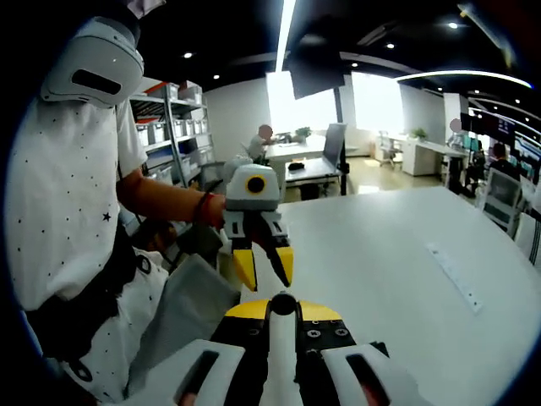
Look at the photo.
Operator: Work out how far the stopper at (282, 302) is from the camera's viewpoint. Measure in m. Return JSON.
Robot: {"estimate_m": 0.114}
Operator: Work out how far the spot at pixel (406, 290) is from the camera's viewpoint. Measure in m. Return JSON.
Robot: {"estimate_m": 0.335}
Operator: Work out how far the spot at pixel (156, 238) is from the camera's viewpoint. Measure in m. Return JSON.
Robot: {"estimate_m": 1.375}
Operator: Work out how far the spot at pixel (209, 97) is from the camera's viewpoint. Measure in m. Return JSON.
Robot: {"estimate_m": 3.629}
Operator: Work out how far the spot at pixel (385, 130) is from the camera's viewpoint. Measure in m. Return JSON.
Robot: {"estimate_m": 3.880}
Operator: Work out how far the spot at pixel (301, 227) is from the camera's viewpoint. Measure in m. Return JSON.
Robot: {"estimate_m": 0.647}
